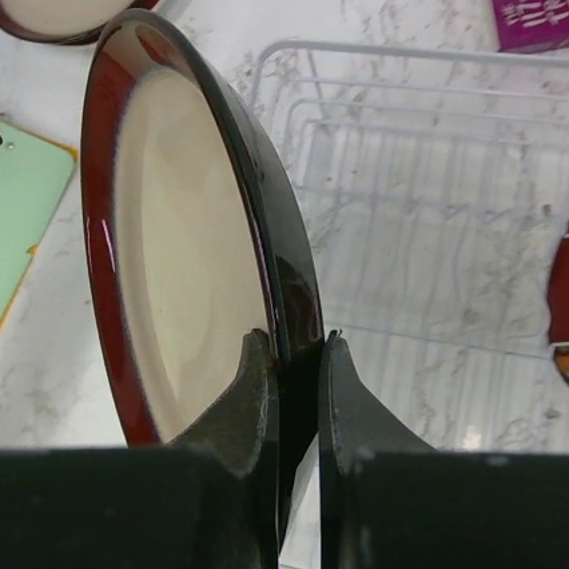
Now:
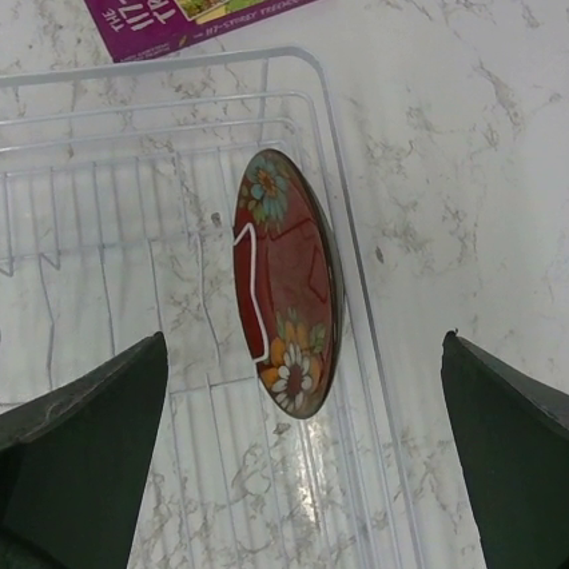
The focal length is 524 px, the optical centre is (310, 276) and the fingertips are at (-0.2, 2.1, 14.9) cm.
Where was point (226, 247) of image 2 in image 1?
[550, 237]
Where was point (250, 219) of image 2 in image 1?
out of view
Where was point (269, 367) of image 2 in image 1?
[566, 355]
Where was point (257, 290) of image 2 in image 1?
out of view
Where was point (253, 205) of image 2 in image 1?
out of view
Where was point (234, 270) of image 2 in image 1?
[554, 259]
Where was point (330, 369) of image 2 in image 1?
out of view
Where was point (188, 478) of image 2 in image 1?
[455, 423]
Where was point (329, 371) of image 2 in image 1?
out of view
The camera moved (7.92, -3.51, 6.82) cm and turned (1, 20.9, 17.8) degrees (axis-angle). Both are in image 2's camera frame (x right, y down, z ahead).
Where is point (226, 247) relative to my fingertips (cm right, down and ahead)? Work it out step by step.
Same point in image 1: (550, 237)
Lens distortion: small
With the camera's turn undone = (550, 237) rotated by (-1, -20.9, -17.8) degrees = (327, 212)
Parallax in x = 327 − 226 = 101 px
Pixels from centre = 327 − 310 = 17 px
Depth = (focal length × move right − pixels from centre × move ahead) / parallax = (524 × 7.92 − 17 × 6.82) / 101 = (4150.08 − 115.94) / 101 = 4034.14 / 101 = 39.9 cm
Right of the camera = (x − centre x) × depth / focal length = (226 − 310) × 39.9 / 524 = -6.4 cm
Down from the camera = (y − centre y) × depth / focal length = (247 − 276) × 39.9 / 524 = -2.2 cm
From the fingertips = (right, down, depth) − fingertips = (-6.4, -2.2, 39.9) − (-0.2, 2.1, 14.9) = (-6.2, -4.3, 25.0) cm
Would closing now pinch that exact spot? no
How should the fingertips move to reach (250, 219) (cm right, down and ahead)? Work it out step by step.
Same point in image 1: out of view, so can't triangulate
Depth ≈ 34.7 cm
Right of the camera = (x − centre x) × depth / focal length = (250 − 310) × 34.7 / 524 = -4.0 cm
Down from the camera = (y − centre y) × depth / focal length = (219 − 276) × 34.7 / 524 = -3.8 cm
From the fingertips = (right, down, depth) − fingertips = (-4.0, -3.8, 34.7) − (-0.2, 2.1, 14.9) = (-3.8, -5.9, 19.8) cm
Would closing now pinch that exact spot? no
